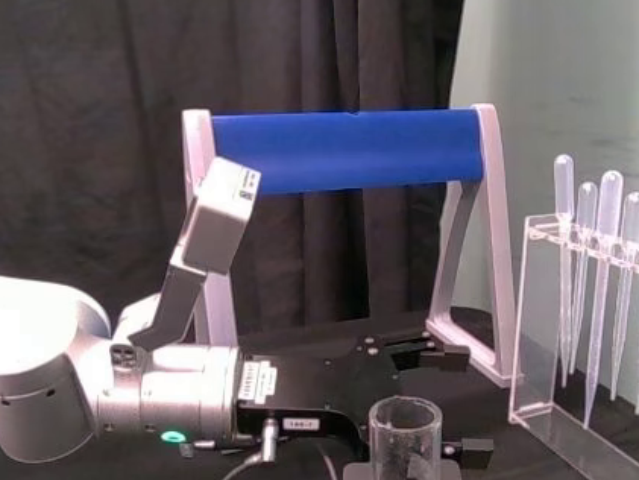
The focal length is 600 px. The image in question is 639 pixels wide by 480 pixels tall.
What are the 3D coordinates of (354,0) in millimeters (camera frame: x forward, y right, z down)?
(914, 54, -359)

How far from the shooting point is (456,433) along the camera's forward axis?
511 millimetres

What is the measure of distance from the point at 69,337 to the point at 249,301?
0.82m

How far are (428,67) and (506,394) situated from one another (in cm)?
50.9

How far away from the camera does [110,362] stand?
34.1 cm

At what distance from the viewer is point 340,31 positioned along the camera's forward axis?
37.60 inches

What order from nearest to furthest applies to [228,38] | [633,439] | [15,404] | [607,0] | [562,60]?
[15,404], [633,439], [607,0], [562,60], [228,38]

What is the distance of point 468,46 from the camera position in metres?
1.30

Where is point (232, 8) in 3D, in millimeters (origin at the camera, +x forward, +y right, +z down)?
(1086, -150, -407)

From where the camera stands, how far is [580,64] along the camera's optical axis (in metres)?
0.95

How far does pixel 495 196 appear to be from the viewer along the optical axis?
22.87 inches

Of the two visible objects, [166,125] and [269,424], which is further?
[166,125]

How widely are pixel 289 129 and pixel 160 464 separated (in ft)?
0.98

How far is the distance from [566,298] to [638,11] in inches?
22.10

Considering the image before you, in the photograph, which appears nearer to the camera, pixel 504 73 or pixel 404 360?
pixel 404 360

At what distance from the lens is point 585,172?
965mm

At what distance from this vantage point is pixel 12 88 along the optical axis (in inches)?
44.00

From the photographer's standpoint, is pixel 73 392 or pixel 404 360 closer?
pixel 73 392

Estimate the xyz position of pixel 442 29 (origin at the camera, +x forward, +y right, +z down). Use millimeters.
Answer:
(1087, 224, -380)

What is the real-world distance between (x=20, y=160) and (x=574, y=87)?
3.258 ft

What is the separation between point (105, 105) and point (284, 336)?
2.109ft

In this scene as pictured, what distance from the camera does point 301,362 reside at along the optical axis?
14.47 inches

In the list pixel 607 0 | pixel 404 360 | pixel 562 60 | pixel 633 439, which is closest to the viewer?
pixel 404 360
